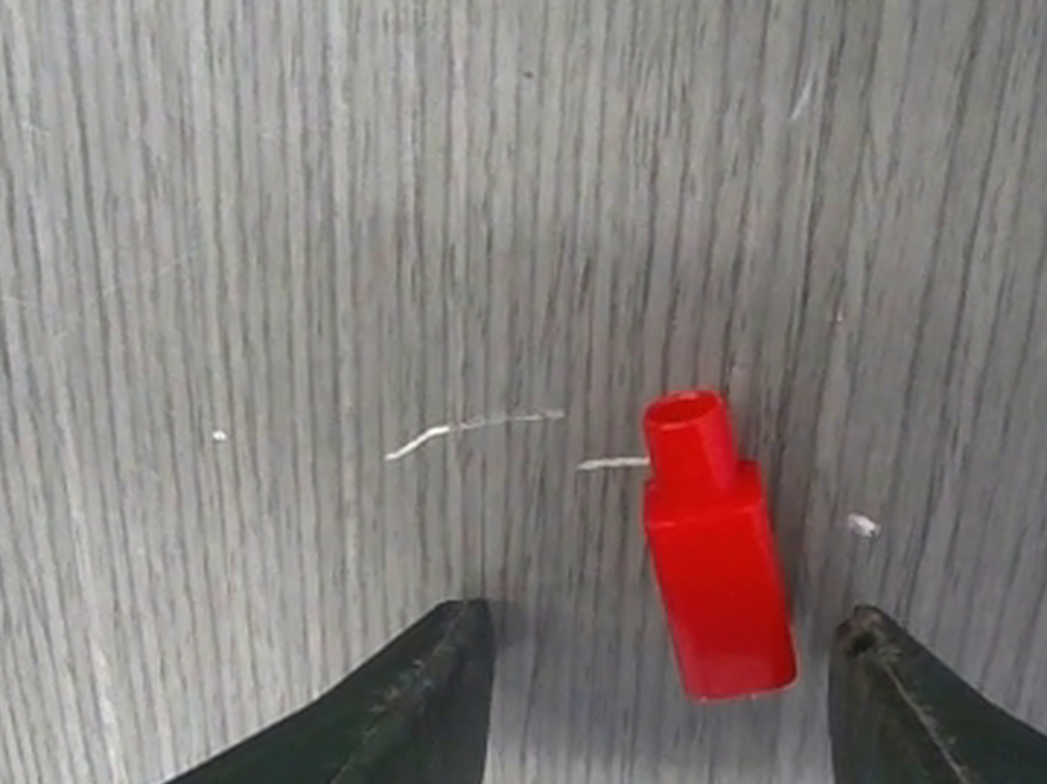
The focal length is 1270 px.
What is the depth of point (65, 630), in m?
0.152
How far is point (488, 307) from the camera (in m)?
0.134
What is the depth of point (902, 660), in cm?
12.0
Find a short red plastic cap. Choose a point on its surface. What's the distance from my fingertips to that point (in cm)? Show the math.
Where the fingertips would meet: at (650, 629), depth ≈ 14.9 cm
Short red plastic cap: at (713, 546), depth ≈ 13.4 cm
Forward = object depth − fingertip depth = 13.4 − 14.9 = -1.5 cm
Right of the fingertips ≈ 0.7 cm
Down from the fingertips ≈ -1.1 cm
Straight-line distance = √(forward² + right² + down²) = √((-1.5)² + 0.7² + (-1.1)²) = 2.0 cm
